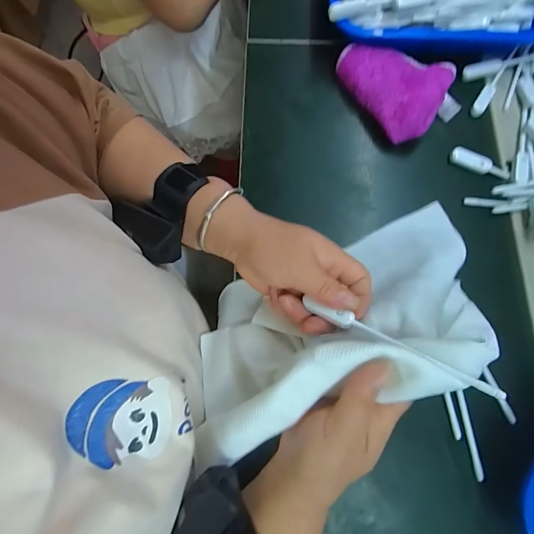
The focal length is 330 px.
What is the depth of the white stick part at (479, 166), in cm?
36.9
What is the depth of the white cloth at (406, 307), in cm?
27.7
